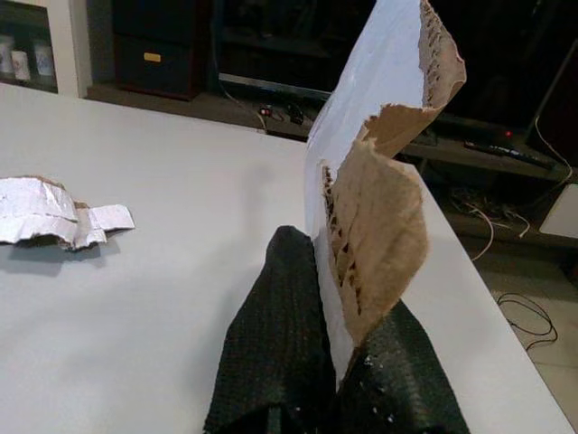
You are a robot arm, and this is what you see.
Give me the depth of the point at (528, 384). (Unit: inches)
I'd say 9.7 in.

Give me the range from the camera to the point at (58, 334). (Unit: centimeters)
It's 21.0 cm away.

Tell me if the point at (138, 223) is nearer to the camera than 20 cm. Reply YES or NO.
NO

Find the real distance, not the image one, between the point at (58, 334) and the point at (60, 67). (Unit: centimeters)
The distance is about 107.1 cm.

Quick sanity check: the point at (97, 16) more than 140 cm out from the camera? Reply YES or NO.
NO

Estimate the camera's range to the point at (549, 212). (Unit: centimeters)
It's about 120.6 cm away.

